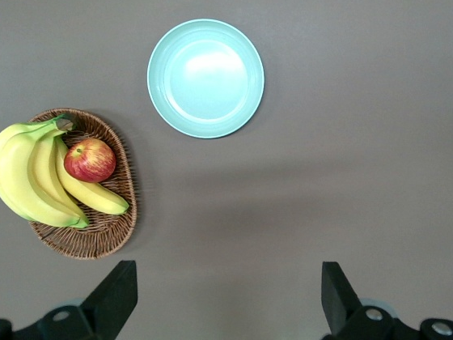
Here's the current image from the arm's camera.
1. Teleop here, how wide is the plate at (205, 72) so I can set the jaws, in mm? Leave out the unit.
197
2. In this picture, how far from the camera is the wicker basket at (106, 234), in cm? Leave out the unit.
59
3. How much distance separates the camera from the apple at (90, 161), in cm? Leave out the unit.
51
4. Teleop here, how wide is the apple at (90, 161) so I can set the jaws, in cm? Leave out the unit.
8
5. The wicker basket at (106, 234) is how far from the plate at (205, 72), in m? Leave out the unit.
0.35
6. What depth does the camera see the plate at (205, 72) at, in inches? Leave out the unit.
21
